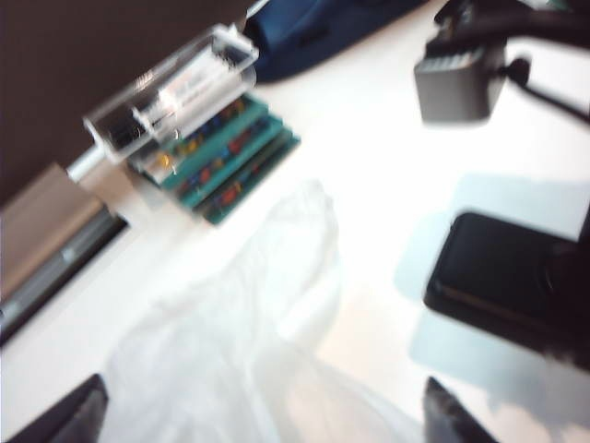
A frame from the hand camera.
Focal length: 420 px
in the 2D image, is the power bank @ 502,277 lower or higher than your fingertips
higher
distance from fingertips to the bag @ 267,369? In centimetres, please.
approx. 21.2 centimetres
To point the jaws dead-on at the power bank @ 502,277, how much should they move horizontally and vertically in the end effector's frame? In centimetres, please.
right: 9.4 centimetres; down: 2.9 centimetres
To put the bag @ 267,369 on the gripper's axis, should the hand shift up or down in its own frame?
down
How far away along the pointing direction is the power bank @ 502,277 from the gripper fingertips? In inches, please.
approx. 3.3 inches
